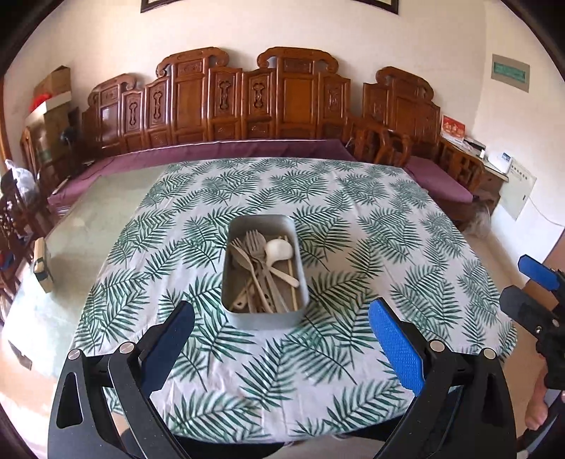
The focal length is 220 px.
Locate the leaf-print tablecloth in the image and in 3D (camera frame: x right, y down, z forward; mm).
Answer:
(353, 226), at (168, -33, 493)

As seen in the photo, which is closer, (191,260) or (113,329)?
(113,329)

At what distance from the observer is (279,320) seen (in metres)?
0.284

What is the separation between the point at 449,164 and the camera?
116.9cm

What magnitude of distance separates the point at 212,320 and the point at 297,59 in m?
1.464

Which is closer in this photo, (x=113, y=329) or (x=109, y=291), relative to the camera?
(x=113, y=329)

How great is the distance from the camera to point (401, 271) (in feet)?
1.299

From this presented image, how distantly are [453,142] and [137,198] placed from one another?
6.839 feet

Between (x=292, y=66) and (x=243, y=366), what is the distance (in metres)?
1.501

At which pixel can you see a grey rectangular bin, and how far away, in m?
(261, 320), 0.279 m

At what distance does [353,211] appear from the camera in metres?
0.538

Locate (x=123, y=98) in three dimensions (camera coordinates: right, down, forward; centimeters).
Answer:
(-116.0, -104.1, 100.7)

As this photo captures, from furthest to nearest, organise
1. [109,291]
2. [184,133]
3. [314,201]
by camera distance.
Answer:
[184,133] > [314,201] > [109,291]

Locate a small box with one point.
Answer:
(41, 265)

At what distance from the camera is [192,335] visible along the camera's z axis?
0.287 meters

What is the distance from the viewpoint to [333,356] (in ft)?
0.906

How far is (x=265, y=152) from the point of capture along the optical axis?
1091mm

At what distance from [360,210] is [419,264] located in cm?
21.4

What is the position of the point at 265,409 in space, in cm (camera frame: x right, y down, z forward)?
(-2.2, 21.7, 21.7)

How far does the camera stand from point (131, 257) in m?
0.387

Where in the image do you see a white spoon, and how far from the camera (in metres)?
(279, 250), 0.389 metres
